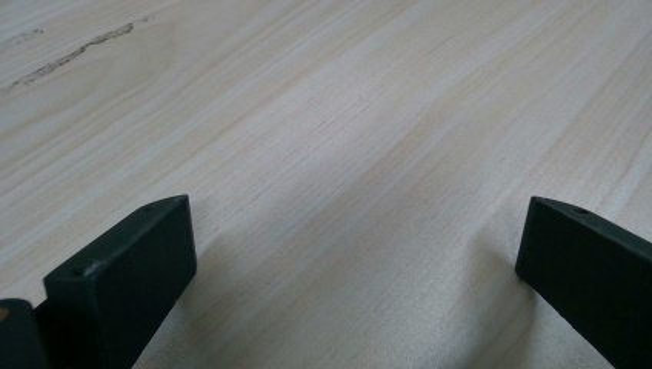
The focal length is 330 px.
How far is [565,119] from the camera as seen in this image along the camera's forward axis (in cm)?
12.2

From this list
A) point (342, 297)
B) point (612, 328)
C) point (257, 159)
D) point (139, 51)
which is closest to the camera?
point (612, 328)

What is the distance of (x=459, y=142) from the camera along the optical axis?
11.8cm

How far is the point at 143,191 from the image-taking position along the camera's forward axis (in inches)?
4.35

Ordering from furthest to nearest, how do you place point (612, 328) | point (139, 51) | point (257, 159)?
point (139, 51)
point (257, 159)
point (612, 328)

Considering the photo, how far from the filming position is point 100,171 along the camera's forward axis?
4.48 inches

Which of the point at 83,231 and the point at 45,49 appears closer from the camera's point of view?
the point at 83,231

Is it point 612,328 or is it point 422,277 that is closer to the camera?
point 612,328

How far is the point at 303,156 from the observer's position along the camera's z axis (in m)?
0.116

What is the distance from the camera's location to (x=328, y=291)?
0.096 m

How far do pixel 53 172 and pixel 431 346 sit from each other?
13.3 centimetres

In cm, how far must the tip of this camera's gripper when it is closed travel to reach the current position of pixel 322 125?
3.2

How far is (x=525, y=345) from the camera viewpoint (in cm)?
8.9

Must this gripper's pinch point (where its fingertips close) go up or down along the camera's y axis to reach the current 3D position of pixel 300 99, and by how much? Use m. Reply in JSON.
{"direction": "up", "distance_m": 0.040}

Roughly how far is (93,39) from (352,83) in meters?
0.114

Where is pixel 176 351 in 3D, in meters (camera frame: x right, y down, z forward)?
(-0.040, 0.045, 0.089)

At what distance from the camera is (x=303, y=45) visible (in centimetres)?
14.0

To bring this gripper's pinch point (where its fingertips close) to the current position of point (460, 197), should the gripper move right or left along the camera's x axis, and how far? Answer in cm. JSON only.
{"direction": "right", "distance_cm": 3.4}

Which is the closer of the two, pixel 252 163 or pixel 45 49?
pixel 252 163

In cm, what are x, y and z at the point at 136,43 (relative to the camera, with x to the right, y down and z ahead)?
(-8.1, -6.0, 14.1)

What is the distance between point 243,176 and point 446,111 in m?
0.077

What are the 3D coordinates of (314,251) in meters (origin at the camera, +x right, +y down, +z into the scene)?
(-0.004, 0.020, 0.101)

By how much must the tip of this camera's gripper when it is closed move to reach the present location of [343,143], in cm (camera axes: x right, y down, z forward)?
(-0.3, -2.2, 0.4)

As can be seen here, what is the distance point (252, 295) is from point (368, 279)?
34 millimetres

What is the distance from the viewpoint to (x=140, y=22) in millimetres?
147

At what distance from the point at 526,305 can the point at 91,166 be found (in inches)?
5.71

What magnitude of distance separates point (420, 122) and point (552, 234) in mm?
61
